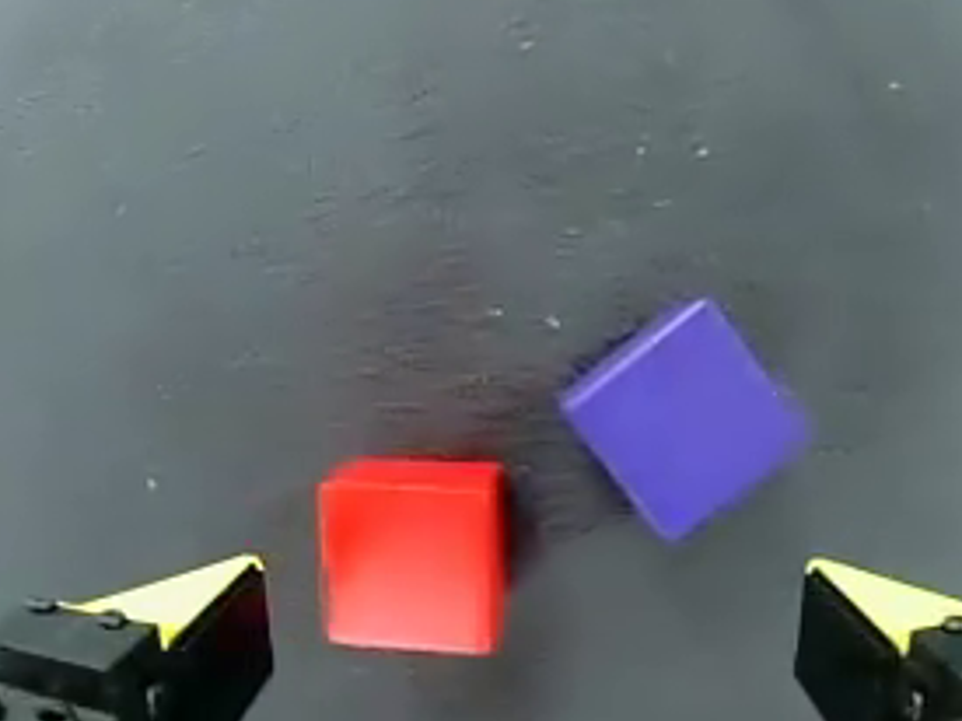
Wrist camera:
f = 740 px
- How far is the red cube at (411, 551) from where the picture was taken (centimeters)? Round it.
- 12 cm
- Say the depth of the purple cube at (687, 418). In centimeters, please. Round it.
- 12 cm
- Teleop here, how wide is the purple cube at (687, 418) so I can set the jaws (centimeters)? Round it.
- 3 cm
